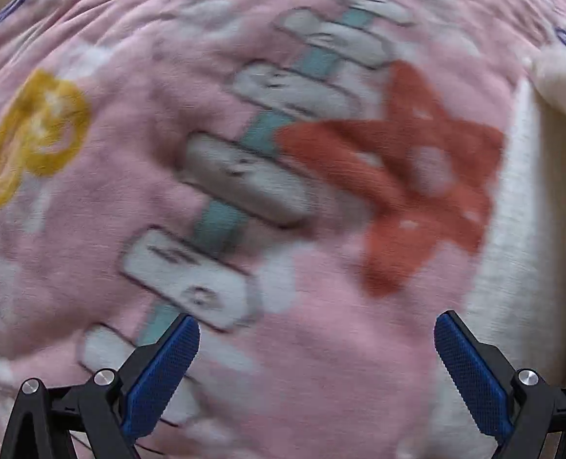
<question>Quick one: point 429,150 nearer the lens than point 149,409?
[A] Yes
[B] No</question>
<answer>B</answer>
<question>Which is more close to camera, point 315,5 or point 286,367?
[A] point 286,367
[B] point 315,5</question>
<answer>A</answer>
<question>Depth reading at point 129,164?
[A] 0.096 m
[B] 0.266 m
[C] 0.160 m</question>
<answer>C</answer>
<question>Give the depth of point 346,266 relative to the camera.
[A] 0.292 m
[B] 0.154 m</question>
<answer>B</answer>
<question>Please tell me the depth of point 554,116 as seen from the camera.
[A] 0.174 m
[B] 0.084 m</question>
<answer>A</answer>
